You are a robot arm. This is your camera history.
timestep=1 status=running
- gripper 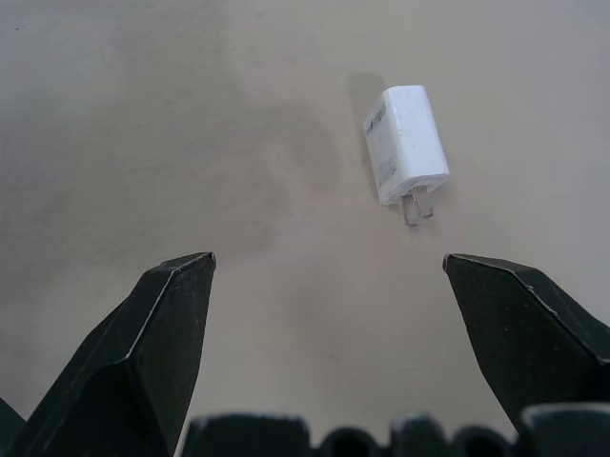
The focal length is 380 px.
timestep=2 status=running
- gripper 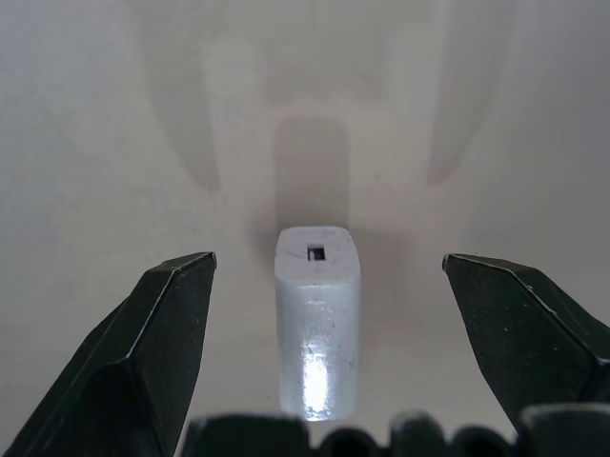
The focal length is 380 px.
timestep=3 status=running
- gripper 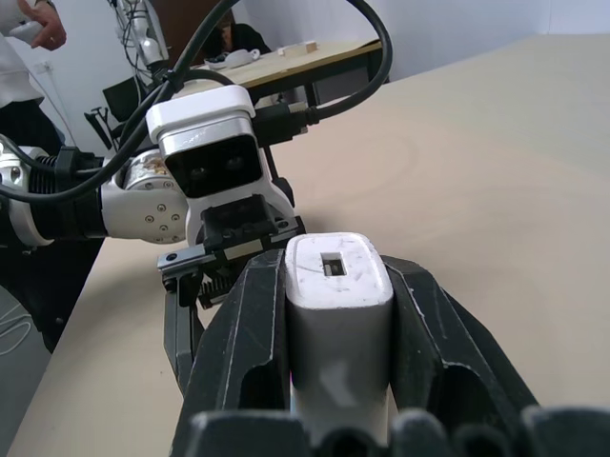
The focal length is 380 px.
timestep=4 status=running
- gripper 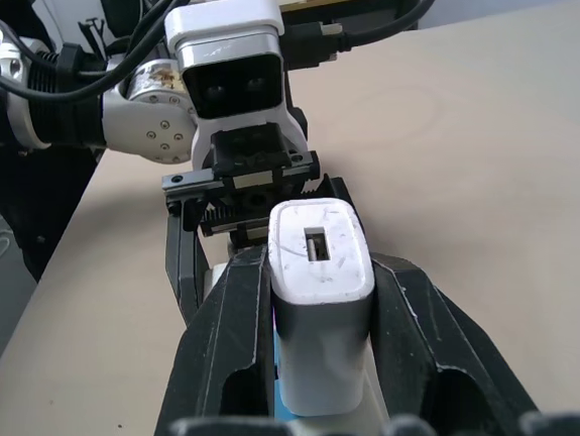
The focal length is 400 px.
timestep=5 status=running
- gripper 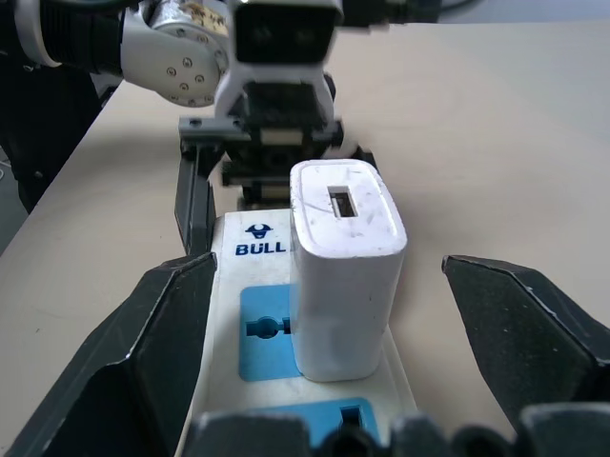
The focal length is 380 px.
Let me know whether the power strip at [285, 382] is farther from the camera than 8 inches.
No
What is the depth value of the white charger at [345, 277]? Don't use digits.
Three inches
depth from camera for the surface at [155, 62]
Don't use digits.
Nine inches
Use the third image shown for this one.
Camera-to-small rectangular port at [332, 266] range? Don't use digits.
Three inches
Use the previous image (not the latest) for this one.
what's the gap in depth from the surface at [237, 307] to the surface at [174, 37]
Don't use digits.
Three inches
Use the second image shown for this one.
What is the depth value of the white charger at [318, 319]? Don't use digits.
Four inches
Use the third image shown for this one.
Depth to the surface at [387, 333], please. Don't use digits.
Three inches
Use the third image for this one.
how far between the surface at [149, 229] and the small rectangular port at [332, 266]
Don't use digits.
Eight inches
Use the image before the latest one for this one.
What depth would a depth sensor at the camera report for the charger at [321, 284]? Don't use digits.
Three inches
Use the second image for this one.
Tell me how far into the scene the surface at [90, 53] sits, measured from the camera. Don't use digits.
Four inches
